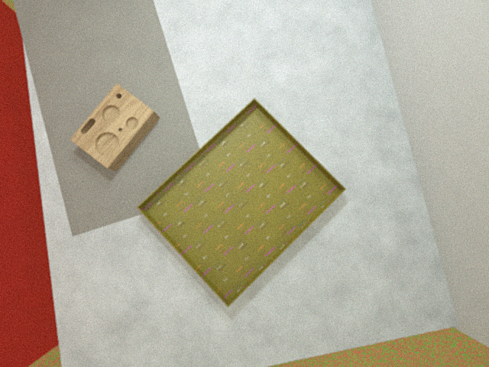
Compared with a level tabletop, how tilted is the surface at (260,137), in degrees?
0
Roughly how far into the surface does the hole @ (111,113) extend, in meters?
0.01
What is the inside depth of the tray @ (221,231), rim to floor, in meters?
0.03
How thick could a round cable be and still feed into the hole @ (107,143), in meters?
0.05
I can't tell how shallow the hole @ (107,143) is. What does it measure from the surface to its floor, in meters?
0.01
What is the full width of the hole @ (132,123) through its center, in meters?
0.03
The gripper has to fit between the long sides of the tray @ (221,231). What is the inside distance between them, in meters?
0.28
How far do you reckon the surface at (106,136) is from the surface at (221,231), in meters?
0.33
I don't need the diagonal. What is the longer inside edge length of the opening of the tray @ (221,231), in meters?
0.35
